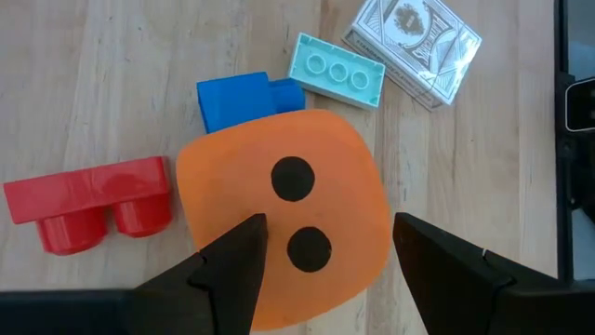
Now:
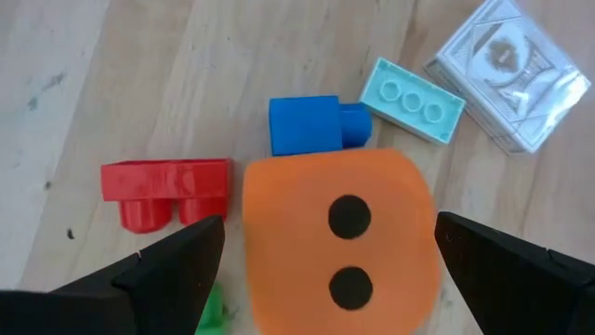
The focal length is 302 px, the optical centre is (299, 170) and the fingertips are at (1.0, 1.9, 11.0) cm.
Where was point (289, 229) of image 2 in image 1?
[234, 201]
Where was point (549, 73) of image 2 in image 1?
[449, 32]
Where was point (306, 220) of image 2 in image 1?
[249, 189]
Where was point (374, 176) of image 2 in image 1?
[313, 133]
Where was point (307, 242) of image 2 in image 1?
[255, 211]
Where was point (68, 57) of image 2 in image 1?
out of view
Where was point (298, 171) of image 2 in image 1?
[236, 140]
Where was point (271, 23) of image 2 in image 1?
[183, 7]
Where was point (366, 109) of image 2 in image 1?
[297, 84]
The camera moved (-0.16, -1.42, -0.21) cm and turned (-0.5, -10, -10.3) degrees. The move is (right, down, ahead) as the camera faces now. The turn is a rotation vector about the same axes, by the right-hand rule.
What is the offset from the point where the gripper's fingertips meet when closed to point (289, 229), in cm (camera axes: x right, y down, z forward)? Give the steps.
Same point in image 1: (234, 201)
Lens distortion: small
Without the rotation = (234, 201) rotated by (0.5, 10, 10.3) degrees = (283, 190)
Parallax in y = 190 - 229 = -39 px
Pixels from centre = 190 - 170 = 20 px
Depth = (focal length * move down - pixels from centre * move ahead) / parallax = (302 * (-1.42) - 20 * (-0.21)) / (-39) = (-428.84 - (-4.2)) / (-39) = -424.64 / (-39) = 10.9 cm
Right of the camera = (x - centre x) * depth / focal length = (289 - 299) * 10.9 / 302 = -0.4 cm
Down from the camera = (y - centre y) * depth / focal length = (229 - 170) * 10.9 / 302 = 2.1 cm
From the fingertips = (right, down, depth) - fingertips = (-0.4, 2.1, 10.9) - (1.0, 1.9, 11.0) = (-1.4, 0.2, -0.1) cm
Between the fingers? yes
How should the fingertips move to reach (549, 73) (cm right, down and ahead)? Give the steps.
Same point in image 1: (449, 32)
Lens distortion: small
Without the rotation = (449, 32) rotated by (0.5, 10, 10.3) degrees = (549, 50)
Parallax in y = 50 - 73 = -23 px
Pixels from centre = 50 - 170 = -120 px
Depth = (focal length * move down - pixels from centre * move ahead) / parallax = (302 * (-1.42) - (-120) * (-0.21)) / (-23) = (-428.84 - 25.2) / (-23) = -454.04 / (-23) = 19.7 cm
Right of the camera: about 16.5 cm
Down from the camera: about -6.4 cm
From the fingertips = (right, down, depth) - fingertips = (16.5, -6.4, 19.7) - (1.0, 1.9, 11.0) = (15.5, -8.3, 8.7) cm
Between the fingers? no
